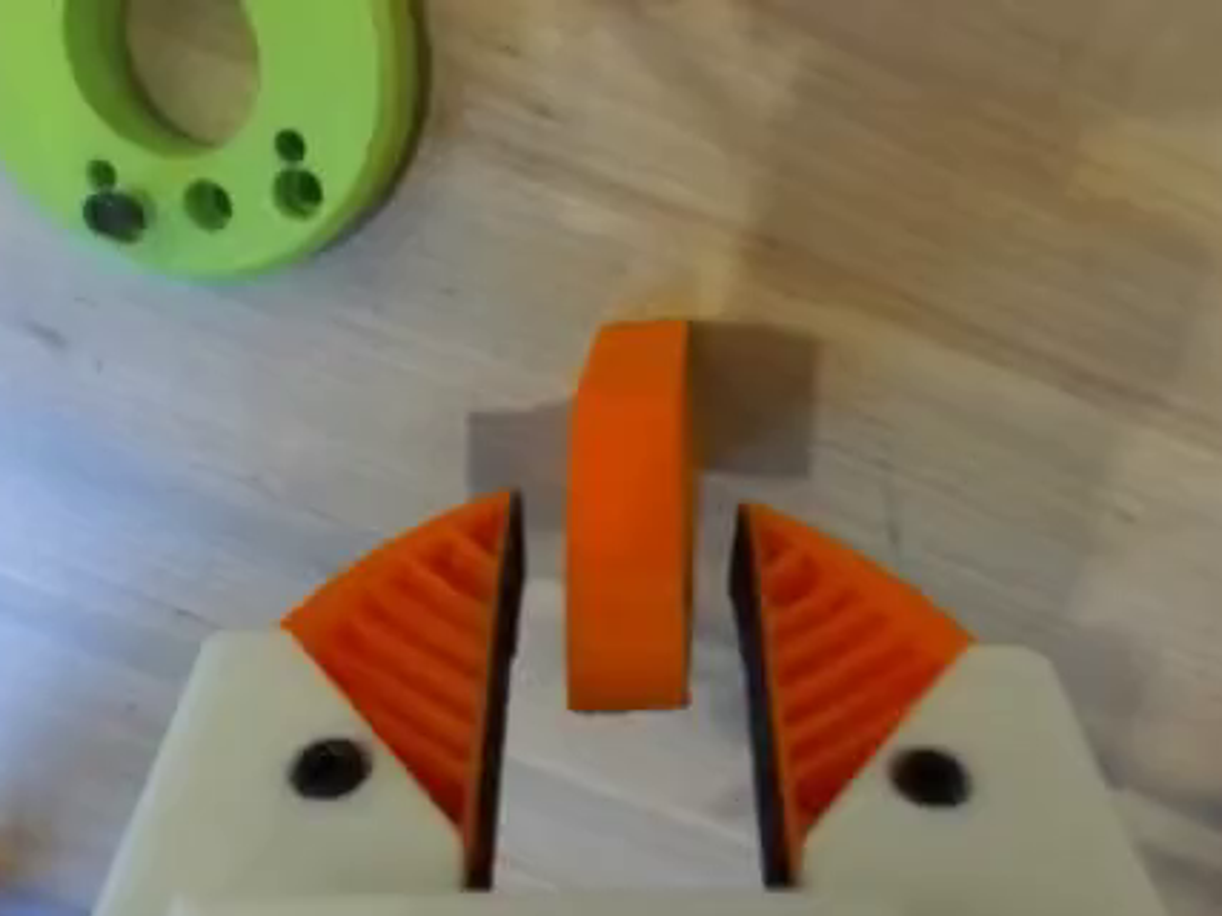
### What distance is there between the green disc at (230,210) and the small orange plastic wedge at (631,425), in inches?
3.9 in

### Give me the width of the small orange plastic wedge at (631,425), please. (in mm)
23 mm

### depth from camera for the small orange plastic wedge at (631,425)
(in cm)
18.6 cm

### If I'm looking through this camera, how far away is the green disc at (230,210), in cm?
21.7 cm

